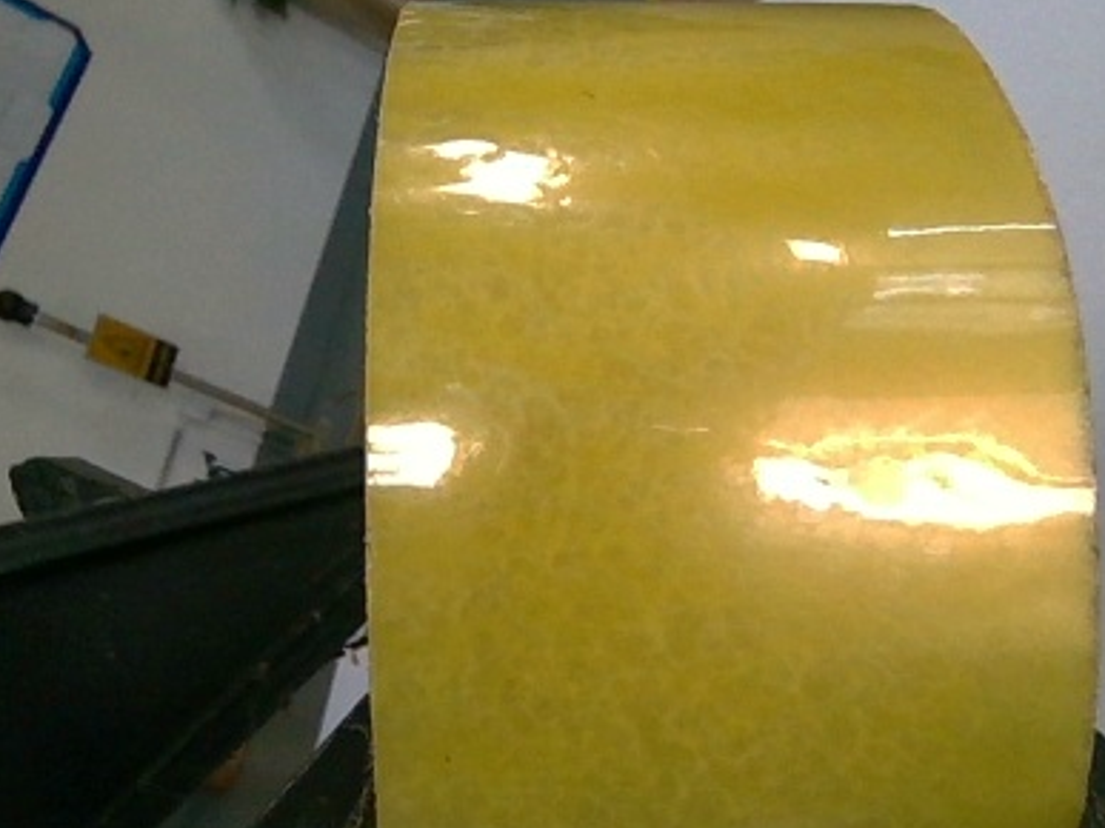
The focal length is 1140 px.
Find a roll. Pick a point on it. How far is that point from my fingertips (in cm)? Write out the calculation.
Where the fingertips would meet: at (705, 699), depth ~ 10.0 cm
Roll: at (718, 601), depth ~ 7.3 cm
Forward = object depth - fingertip depth = 7.3 - 10.0 = -2.7 cm
Right of the fingertips ~ -0.1 cm
Down from the fingertips ~ -1.3 cm
Straight-line distance = sqrt(forward**2 + right**2 + down**2) = sqrt((-2.7)**2 + (-0.1)**2 + (-1.3)**2) = 3.0 cm
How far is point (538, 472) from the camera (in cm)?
7.2
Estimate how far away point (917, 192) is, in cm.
8.0
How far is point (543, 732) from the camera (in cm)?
7.2
